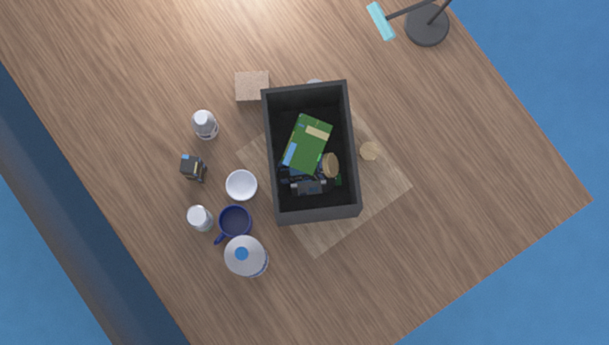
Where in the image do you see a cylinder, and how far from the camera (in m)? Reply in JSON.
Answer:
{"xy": [368, 151], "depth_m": 2.179}

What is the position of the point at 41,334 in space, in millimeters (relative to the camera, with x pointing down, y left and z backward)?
(566, 920, -3052)

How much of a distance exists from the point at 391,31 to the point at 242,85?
1.363 ft

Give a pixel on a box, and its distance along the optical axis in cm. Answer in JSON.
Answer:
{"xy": [193, 168], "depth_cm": 201.4}

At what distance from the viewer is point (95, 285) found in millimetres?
1997

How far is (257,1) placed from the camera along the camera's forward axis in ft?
7.409

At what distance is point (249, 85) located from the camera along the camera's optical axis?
217.0 cm

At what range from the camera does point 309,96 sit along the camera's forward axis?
82.05 inches

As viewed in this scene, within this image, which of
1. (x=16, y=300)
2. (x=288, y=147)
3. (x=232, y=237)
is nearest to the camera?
(x=288, y=147)

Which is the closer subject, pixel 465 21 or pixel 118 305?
pixel 118 305

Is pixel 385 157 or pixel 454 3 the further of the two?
pixel 454 3

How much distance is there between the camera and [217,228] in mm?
2175

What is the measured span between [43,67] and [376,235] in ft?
3.115

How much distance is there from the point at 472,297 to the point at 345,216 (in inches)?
43.92

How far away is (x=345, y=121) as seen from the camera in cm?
205.2

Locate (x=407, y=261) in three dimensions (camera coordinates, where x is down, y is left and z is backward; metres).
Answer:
(0.221, -0.255, -2.162)

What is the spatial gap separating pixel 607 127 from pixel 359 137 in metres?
1.344

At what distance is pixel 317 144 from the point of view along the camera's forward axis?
77.80 inches

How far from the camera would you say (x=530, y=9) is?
126.56 inches
